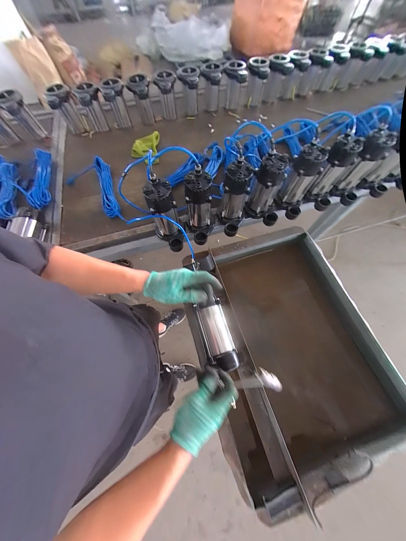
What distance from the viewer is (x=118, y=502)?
25.3cm

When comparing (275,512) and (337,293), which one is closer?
(275,512)

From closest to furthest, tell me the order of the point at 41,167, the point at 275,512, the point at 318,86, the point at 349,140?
the point at 275,512 < the point at 349,140 < the point at 41,167 < the point at 318,86

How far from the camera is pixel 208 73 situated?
100.1cm

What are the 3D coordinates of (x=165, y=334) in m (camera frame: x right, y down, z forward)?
(-0.293, 0.499, 1.337)

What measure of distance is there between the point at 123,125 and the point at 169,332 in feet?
4.819

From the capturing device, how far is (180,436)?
29.1cm

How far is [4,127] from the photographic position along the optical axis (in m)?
0.986

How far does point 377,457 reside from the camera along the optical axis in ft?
1.530

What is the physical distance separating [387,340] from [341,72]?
195.6 cm

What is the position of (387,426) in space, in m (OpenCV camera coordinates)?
(0.576, 0.489, 0.533)

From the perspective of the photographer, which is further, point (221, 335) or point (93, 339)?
point (221, 335)

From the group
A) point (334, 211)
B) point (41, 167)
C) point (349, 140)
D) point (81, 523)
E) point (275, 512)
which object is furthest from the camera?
point (334, 211)

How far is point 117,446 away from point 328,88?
2.156 m

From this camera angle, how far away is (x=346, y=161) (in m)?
0.634

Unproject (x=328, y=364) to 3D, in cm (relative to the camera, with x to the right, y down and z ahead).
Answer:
(49.7, 37.4, 67.6)

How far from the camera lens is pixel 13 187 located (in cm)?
78.8

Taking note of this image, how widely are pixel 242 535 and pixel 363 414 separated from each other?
164.3cm

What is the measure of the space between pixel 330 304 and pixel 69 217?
49.20 inches

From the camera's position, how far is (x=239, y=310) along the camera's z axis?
82.2cm

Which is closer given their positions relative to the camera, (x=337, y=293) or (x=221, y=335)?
(x=221, y=335)

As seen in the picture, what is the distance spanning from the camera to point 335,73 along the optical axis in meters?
1.180

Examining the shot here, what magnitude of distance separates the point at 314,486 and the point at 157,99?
1.892 meters
